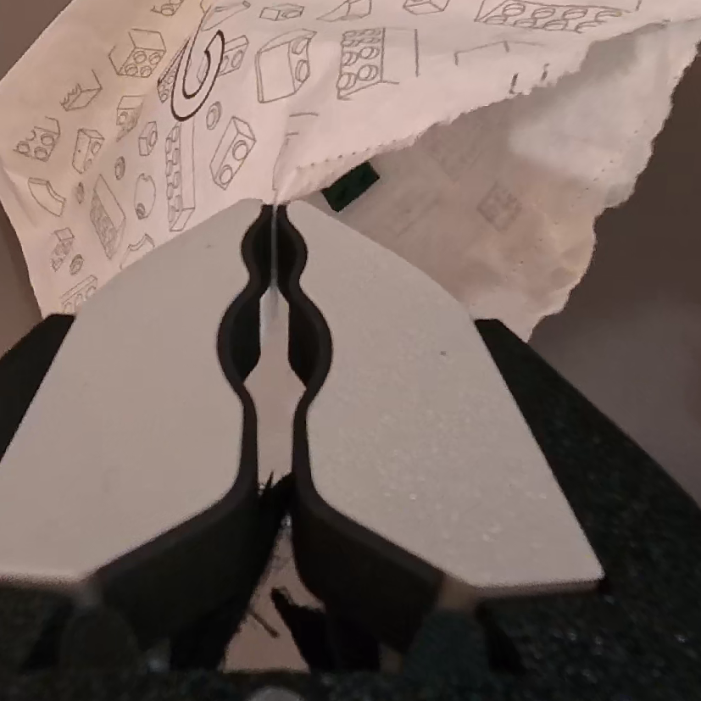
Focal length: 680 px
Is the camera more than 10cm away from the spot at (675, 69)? Yes.
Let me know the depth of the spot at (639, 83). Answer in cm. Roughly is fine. 14cm.
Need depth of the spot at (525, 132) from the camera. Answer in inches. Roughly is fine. 6in.
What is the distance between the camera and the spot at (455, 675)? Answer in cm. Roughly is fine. 6cm.
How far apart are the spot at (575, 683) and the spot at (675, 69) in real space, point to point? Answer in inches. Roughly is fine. 5in.
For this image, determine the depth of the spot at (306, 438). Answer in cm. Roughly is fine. 8cm.
